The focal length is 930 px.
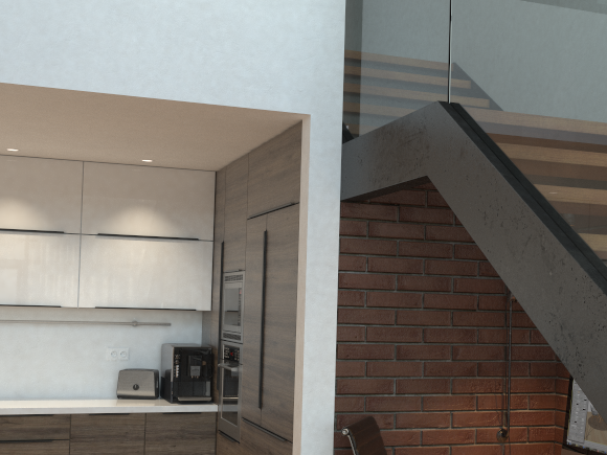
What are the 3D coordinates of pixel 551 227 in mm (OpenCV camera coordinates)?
(718, 0, 2661)

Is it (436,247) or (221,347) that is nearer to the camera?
(436,247)

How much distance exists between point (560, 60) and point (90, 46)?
7.16ft

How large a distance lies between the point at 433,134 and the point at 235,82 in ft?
3.93

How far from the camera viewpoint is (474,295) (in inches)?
180

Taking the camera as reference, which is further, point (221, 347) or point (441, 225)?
point (221, 347)

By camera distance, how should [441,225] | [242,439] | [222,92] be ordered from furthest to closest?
1. [242,439]
2. [441,225]
3. [222,92]

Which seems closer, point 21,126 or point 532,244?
point 532,244

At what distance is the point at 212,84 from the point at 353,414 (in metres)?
1.66

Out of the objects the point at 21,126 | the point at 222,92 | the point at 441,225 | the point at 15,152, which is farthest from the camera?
the point at 15,152

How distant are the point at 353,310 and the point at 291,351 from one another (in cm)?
38

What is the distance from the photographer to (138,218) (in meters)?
6.18

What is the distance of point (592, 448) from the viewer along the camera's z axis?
4.03m

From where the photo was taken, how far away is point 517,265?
2.80m

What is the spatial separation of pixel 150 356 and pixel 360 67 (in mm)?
2971

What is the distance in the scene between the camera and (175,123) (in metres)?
4.74

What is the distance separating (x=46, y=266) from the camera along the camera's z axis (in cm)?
599

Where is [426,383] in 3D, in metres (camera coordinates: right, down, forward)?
(0.60, 0.76, 4.46)

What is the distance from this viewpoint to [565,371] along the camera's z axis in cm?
460

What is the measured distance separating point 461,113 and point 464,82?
11cm

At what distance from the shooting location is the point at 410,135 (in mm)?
3638

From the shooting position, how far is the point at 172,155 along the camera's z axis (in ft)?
18.8

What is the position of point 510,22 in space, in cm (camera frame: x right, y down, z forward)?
(67, -67, 303)
